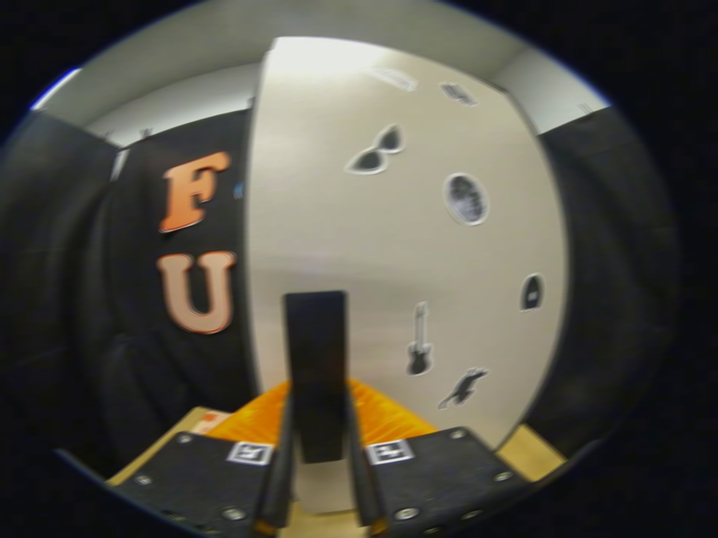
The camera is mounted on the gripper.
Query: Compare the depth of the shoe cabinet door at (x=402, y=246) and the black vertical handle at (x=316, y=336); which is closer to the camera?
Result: The black vertical handle.
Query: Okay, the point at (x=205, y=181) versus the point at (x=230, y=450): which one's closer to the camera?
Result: The point at (x=230, y=450).
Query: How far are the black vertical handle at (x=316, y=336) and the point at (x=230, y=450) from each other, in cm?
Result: 7.4 cm.
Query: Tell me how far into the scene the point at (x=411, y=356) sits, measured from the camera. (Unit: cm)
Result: 17.9 cm.
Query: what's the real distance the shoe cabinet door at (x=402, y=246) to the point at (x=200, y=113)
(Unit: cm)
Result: 127.0 cm.
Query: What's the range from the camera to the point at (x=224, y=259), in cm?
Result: 72.9 cm.
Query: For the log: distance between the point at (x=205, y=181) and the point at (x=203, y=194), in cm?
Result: 6.1 cm.
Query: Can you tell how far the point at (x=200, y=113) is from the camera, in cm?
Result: 75.0 cm.
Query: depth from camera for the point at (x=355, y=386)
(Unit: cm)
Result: 13.0 cm.
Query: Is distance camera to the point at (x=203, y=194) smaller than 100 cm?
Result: Yes.
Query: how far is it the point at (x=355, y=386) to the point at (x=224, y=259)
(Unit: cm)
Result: 75.5 cm.
